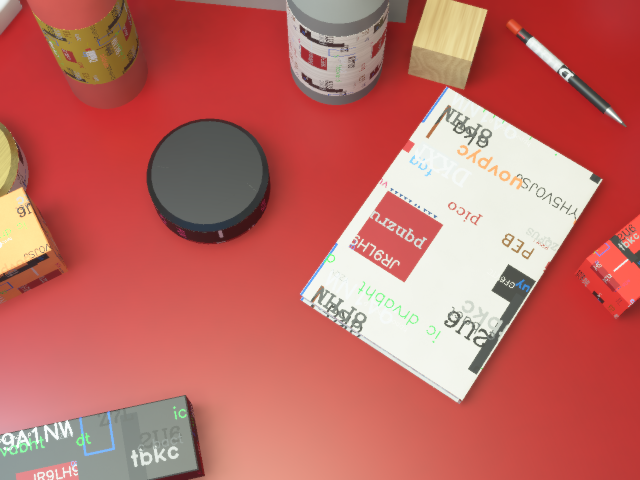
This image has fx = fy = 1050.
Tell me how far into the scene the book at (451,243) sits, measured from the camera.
72.8 centimeters or so.
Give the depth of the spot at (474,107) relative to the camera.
Looks like 76.1 centimeters.
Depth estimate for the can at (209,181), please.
The depth is 72.1 centimeters.
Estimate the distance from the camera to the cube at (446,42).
About 74.6 centimeters.
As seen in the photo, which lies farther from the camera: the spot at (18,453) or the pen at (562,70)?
Probably the pen at (562,70).
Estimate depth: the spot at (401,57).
Estimated at 79.1 centimeters.
